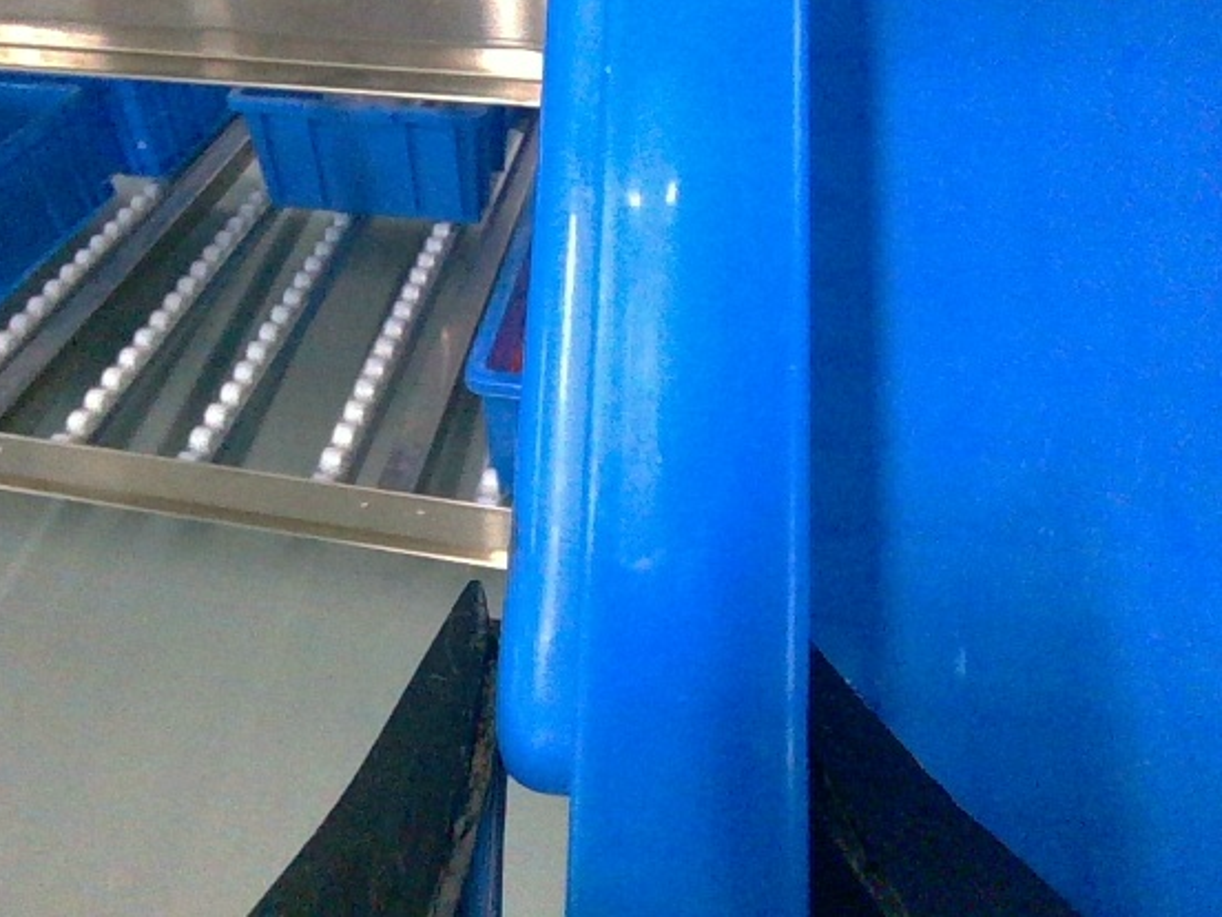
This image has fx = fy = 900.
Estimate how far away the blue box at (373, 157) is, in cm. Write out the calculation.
Physical size ~ 31.8 cm
Endpoints: (258, 149), (497, 166)
Size in pixels = sqrt((497 - 258)**2 + (166 - 149)**2) = 240 px
Depth = focal length * physical size / size in pixels = 900 * 31.8 / 240 = 119.2 cm
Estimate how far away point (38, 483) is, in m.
0.923
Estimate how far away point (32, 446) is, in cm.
90.3
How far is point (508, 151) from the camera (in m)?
1.246
